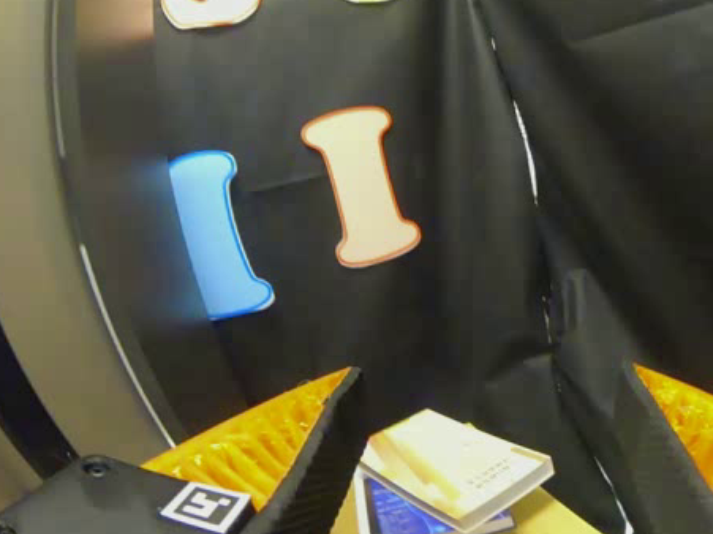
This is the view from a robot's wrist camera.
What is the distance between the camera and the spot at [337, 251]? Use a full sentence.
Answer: The camera sees the spot at [337, 251] at a depth of 834 millimetres.
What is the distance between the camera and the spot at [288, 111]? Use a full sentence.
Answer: The camera sees the spot at [288, 111] at a depth of 786 millimetres.
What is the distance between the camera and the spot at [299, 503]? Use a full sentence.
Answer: The camera sees the spot at [299, 503] at a depth of 100 millimetres.
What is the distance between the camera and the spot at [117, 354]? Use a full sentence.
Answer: The camera sees the spot at [117, 354] at a depth of 323 millimetres.
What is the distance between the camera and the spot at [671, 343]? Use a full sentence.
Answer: The camera sees the spot at [671, 343] at a depth of 652 millimetres.
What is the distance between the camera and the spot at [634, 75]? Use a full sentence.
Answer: The camera sees the spot at [634, 75] at a depth of 527 millimetres.
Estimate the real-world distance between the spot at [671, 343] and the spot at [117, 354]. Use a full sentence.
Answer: The 3D distance between the spot at [671, 343] and the spot at [117, 354] comes to 714 millimetres.
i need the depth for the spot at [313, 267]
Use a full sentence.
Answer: Seen from the camera, the spot at [313, 267] lies at a depth of 824 millimetres.
